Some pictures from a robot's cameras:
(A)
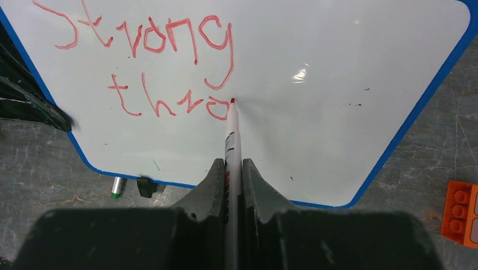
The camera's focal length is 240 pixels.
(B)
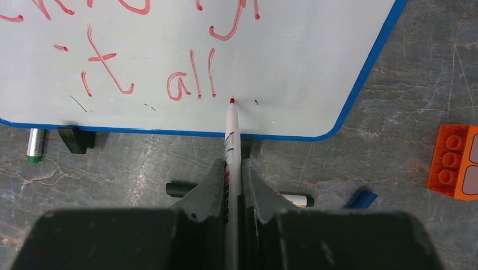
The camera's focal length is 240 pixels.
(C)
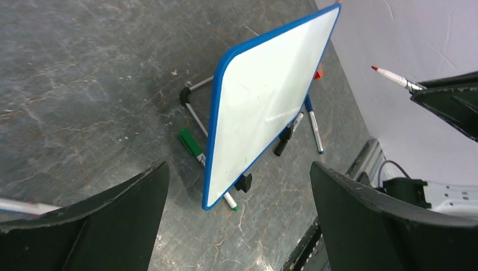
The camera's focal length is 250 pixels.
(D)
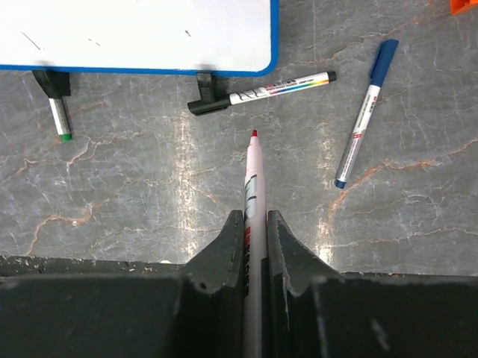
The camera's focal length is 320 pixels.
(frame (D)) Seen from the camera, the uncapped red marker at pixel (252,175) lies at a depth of 156 millimeters.
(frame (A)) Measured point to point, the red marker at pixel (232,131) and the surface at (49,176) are 297 millimeters apart.
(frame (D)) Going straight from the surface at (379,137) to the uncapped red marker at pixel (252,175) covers 195 millimeters.
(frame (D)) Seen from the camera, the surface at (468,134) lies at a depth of 287 millimeters.
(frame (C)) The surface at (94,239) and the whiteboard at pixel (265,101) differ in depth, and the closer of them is the surface at (94,239).
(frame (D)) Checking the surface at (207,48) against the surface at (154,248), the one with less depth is the surface at (207,48).
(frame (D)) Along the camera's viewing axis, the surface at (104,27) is 264 millimeters out.
